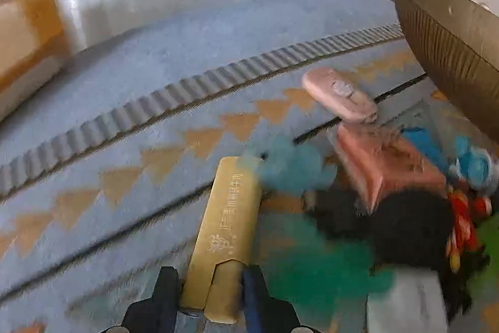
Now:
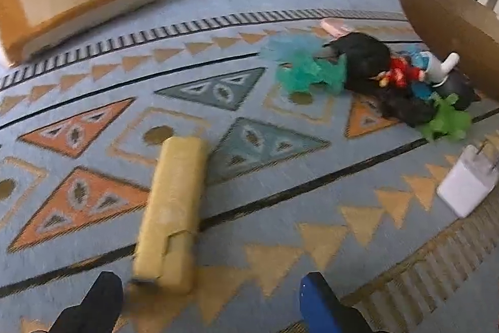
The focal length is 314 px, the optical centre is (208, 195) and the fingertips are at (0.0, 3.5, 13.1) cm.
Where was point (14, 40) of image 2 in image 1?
out of view
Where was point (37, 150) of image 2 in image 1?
out of view
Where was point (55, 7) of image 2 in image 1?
out of view
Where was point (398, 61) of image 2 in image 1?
[457, 200]
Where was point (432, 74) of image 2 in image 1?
[490, 190]
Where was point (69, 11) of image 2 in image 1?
out of view
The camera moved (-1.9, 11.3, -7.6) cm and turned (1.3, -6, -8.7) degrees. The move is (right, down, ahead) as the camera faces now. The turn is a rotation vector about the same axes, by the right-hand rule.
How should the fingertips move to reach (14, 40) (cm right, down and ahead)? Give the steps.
Same point in image 1: out of view, so can't triangulate
Depth ≈ 20.7 cm
Right of the camera ≈ -16.6 cm
Down from the camera ≈ -13.3 cm
From the fingertips = (right, down, depth) - fingertips = (-16.6, -13.3, 20.7) - (0.0, 3.5, 13.1) = (-16.6, -16.8, 7.6) cm
Would closing now pinch that exact spot? no
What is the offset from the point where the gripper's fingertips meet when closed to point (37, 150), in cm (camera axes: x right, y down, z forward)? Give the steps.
Same point in image 1: out of view, so can't triangulate
Depth ≈ 17.1 cm
Right of the camera ≈ -10.5 cm
Down from the camera ≈ -2.8 cm
From the fingertips = (right, down, depth) - fingertips = (-10.5, -2.8, 17.1) - (0.0, 3.5, 13.1) = (-10.5, -6.3, 4.0) cm
Would closing now pinch that exact spot? no
